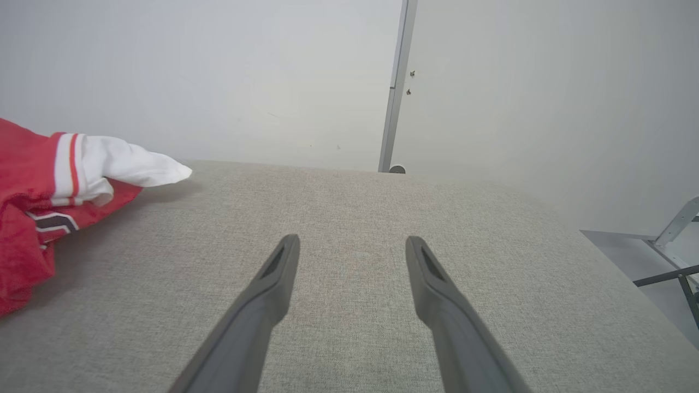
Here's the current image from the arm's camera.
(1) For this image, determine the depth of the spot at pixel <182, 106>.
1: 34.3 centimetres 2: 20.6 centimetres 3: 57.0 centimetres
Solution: 3
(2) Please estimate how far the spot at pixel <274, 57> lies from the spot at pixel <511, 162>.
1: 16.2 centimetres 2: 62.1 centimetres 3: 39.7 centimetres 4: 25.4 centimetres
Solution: 2
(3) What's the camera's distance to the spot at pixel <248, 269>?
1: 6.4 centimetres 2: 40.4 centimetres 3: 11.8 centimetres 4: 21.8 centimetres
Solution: 4
